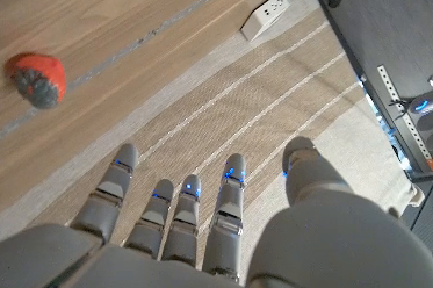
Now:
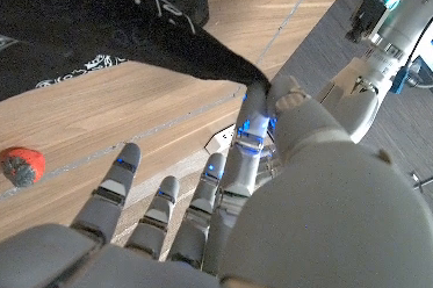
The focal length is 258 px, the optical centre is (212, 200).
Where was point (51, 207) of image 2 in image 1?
[81, 121]
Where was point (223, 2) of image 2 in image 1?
out of view
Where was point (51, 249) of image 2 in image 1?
on the gripper
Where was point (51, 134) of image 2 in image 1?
[65, 28]
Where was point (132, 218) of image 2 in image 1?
[165, 127]
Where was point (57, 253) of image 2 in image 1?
on the gripper
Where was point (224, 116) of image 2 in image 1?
out of view
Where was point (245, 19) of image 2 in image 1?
out of view
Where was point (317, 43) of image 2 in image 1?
out of view
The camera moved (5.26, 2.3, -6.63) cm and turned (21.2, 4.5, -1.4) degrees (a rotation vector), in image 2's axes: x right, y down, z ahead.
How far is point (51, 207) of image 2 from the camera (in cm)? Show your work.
In image 1: (81, 121)
Lens distortion: small, but non-square pixels can throw off triangulation
Estimated depth ≈ 49.7 cm
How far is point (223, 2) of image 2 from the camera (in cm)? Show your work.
In image 1: out of view, so can't triangulate
Estimated depth ≈ 36.0 cm
